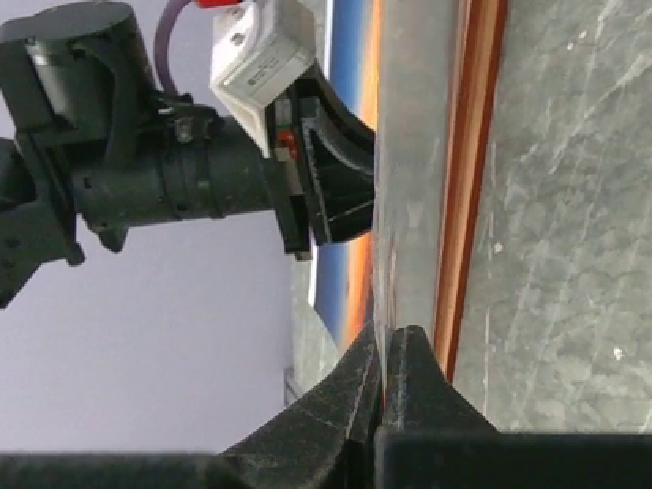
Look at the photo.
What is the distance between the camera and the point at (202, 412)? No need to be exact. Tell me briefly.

The point at (202, 412) sits 92 cm from the camera.

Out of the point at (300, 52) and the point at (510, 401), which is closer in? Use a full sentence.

Checking the point at (300, 52) against the point at (510, 401), the one with less depth is the point at (300, 52).

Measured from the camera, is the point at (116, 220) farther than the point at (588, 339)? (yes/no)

Yes

